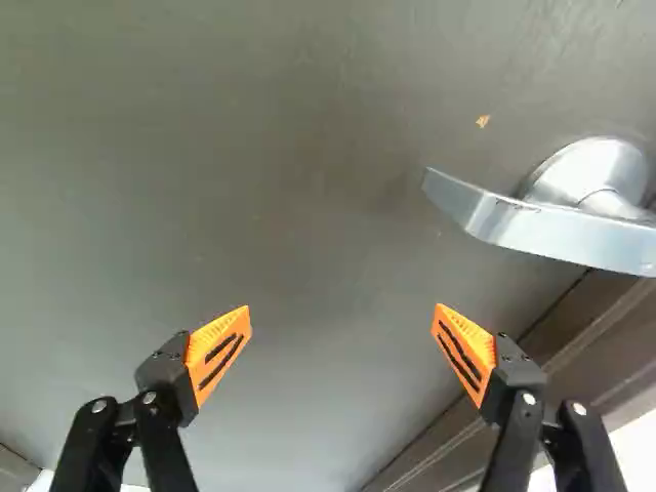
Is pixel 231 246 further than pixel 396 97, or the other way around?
pixel 231 246

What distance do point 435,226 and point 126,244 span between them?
24.9 cm

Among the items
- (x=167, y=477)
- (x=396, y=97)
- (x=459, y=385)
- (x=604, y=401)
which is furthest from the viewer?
(x=459, y=385)

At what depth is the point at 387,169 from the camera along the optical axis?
0.165 m

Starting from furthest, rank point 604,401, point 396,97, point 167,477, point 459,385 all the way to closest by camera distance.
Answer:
point 459,385 → point 604,401 → point 396,97 → point 167,477

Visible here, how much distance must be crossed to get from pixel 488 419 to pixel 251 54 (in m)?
0.225

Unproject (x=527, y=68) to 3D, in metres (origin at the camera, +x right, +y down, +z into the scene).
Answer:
(0.107, -0.106, 0.133)

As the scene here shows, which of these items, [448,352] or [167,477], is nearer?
[167,477]

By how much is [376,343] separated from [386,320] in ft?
0.127

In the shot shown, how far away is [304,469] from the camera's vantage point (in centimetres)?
51.6

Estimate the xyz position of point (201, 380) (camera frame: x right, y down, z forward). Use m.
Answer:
(-0.070, 0.065, 0.126)

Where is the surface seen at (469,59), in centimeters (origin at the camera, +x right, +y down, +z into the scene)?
(7.4, -10.8, 13.2)

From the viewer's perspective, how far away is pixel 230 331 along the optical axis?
156 millimetres

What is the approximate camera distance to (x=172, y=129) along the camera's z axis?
152mm

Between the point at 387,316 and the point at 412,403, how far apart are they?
0.619 ft

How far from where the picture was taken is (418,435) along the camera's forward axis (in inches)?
16.16

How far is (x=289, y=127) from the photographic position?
151mm

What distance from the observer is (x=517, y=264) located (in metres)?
0.209

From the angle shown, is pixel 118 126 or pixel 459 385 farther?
pixel 459 385

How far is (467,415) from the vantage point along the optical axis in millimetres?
326

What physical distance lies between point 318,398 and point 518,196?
328 mm

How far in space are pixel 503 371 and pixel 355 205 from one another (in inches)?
5.10

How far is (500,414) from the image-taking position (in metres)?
0.110
